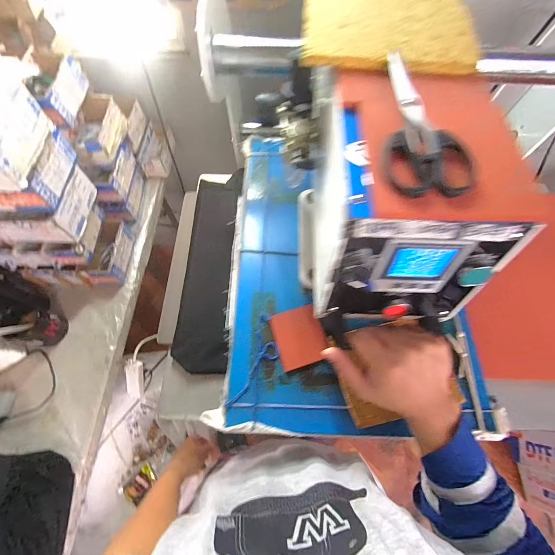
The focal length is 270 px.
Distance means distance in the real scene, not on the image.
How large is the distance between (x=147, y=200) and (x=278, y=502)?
0.862 metres

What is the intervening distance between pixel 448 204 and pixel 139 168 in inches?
34.92

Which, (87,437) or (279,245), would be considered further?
(87,437)

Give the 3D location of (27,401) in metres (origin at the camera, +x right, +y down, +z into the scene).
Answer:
(-0.578, 0.287, 0.619)

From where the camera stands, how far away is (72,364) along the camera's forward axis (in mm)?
658

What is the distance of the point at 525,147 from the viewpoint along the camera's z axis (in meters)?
0.711

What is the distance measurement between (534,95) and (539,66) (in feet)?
0.194

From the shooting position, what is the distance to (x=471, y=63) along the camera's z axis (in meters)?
0.270

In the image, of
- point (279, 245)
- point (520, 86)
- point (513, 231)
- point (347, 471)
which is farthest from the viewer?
point (520, 86)

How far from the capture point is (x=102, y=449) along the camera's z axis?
854mm

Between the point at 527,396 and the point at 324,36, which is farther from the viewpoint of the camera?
the point at 527,396

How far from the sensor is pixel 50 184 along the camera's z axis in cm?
51.7

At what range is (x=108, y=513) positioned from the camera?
0.833 meters

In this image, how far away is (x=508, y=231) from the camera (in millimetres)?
217

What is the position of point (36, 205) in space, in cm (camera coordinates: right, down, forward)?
(-46.6, -13.9, 51.8)

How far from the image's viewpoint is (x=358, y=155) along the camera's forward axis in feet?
0.792

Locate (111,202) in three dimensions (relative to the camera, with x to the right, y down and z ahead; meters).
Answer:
(-0.471, -0.213, 0.763)

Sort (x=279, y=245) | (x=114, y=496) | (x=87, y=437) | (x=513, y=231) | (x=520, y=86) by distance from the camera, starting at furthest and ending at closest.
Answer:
(x=114, y=496)
(x=520, y=86)
(x=87, y=437)
(x=279, y=245)
(x=513, y=231)

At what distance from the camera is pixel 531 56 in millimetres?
642

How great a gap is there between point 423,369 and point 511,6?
0.925 meters

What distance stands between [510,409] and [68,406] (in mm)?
972

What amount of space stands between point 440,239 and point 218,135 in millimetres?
1113

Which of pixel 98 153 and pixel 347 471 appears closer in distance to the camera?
pixel 347 471
